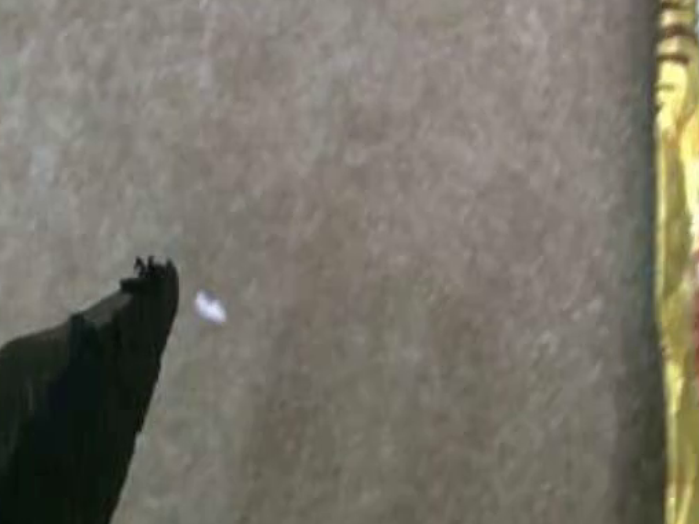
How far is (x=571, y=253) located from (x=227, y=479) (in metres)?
0.117

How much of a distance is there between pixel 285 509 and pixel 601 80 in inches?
5.68

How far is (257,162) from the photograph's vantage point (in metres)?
0.216

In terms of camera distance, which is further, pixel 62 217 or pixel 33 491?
pixel 62 217

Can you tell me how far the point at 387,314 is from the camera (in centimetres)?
20.5

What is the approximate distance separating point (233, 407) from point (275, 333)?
0.068 ft

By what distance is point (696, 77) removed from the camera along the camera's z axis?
0.659 ft

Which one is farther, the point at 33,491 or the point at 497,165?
the point at 497,165

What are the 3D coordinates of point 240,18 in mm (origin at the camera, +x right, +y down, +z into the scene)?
(-35, -60, 226)

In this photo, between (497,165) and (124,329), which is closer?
(124,329)

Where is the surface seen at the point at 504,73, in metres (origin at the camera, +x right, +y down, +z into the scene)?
(0.051, -0.046, 0.219)

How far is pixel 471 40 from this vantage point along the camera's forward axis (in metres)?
0.222

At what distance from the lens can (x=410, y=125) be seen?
0.217m

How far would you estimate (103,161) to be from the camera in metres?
0.218

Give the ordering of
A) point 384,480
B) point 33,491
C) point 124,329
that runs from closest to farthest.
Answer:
point 33,491 → point 124,329 → point 384,480

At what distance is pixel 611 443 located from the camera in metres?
0.195

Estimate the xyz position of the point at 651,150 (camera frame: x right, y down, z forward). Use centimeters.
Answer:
(9.8, -2.7, 21.2)

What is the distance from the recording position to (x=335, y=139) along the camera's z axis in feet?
0.710

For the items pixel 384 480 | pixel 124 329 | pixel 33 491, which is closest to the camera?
pixel 33 491

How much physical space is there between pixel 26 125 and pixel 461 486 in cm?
16.0

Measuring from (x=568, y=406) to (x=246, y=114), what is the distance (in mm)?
122

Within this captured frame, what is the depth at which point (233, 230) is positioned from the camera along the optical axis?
21.2 centimetres

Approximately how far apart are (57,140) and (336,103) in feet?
0.290
